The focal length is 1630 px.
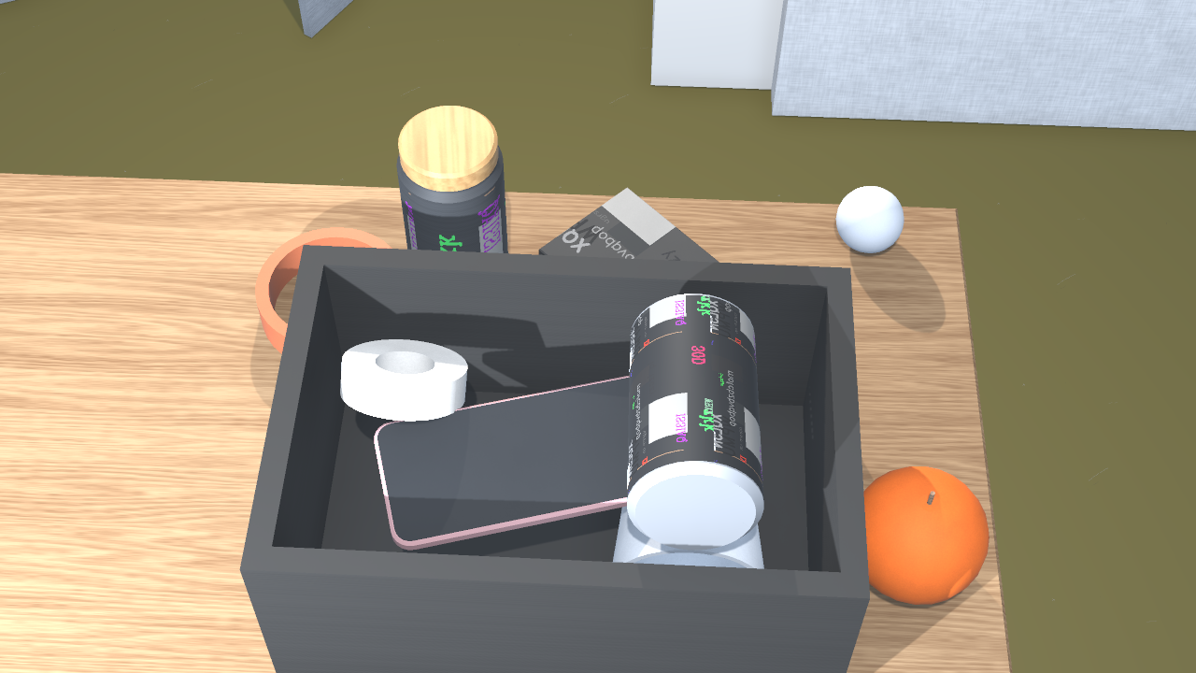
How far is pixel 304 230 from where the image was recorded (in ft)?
3.464

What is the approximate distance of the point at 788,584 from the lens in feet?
2.543

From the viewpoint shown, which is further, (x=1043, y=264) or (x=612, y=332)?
(x=1043, y=264)

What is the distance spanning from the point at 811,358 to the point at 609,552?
16.1cm

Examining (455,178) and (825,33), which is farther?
(825,33)

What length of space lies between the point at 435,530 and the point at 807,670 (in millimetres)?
204

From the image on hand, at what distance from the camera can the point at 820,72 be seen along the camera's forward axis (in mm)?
2325

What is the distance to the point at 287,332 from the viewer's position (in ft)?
2.819

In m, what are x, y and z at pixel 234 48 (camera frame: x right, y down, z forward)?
(-0.553, -0.438, 2.475)

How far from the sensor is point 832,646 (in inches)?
32.07

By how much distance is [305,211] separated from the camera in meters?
1.065

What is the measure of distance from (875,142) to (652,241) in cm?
142.6

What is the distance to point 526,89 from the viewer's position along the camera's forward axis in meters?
2.430

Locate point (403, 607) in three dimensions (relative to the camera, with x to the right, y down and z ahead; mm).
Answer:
(-96, 133, 801)

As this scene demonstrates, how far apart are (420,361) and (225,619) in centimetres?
17.8

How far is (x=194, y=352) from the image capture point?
0.998 m

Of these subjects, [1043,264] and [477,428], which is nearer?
[477,428]
